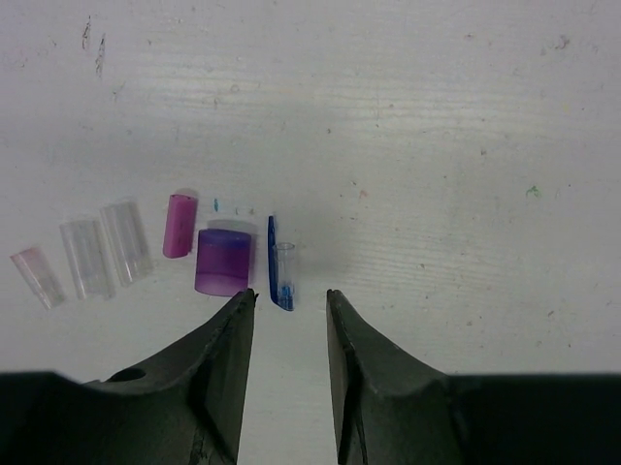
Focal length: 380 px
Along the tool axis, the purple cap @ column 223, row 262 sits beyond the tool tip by 3.3 centimetres.
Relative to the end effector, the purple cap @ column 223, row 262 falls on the left.
